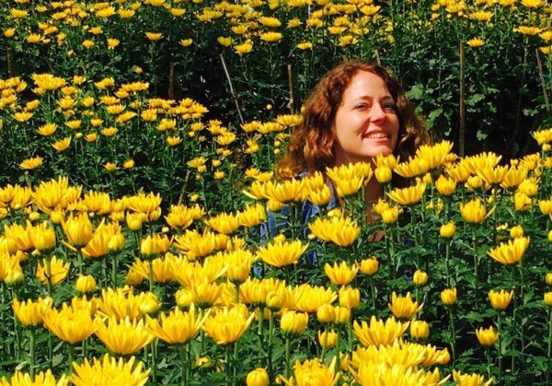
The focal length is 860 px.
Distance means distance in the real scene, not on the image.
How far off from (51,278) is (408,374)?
3.99 ft

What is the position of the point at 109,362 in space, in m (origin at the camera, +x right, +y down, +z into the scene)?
(-0.30, 0.30, 1.53)

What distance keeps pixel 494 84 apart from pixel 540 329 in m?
4.03

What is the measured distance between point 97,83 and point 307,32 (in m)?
1.99

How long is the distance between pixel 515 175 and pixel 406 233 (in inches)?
16.3

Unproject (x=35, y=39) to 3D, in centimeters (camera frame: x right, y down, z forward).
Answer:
(-207, -132, 740)

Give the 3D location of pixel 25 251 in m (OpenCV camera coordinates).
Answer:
(-0.68, 0.16, 2.33)

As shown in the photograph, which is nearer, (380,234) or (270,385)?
(270,385)

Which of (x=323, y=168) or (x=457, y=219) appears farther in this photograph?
(x=323, y=168)

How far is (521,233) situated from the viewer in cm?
274

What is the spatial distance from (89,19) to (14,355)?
5.75 meters

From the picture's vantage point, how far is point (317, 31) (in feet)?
24.2

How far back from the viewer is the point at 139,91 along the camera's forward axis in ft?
22.1

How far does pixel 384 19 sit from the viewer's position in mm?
7453

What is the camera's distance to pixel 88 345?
215 cm

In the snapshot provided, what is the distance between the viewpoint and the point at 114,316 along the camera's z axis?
1.77 metres

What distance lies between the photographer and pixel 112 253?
228 centimetres

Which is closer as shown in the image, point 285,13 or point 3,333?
point 3,333

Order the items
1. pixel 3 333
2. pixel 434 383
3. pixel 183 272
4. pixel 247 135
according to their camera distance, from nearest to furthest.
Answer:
pixel 434 383
pixel 183 272
pixel 3 333
pixel 247 135

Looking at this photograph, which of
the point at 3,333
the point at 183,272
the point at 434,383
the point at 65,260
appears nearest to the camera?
the point at 434,383

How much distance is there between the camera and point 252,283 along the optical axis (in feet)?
6.60

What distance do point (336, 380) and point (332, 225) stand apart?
939 millimetres

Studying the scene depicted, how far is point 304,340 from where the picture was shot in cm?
269
